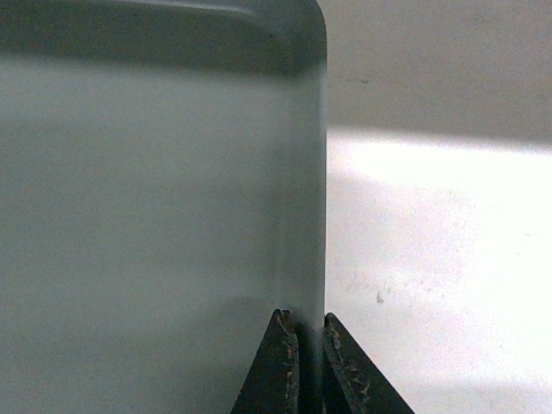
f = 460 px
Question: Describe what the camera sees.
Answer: A smooth grey surface with a raised, rounded edge, like part of a tray or bin, fills the left side. To the right is a pale surface with a brightly lit area and a few small dark marks. Two dark gripper fingertips point up from the bottom edge.

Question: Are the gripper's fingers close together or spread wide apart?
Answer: Close together.

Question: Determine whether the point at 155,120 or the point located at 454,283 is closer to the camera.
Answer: the point at 155,120

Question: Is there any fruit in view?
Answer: No, there isn't.

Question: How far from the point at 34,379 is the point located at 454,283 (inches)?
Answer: I get 5.4 inches.

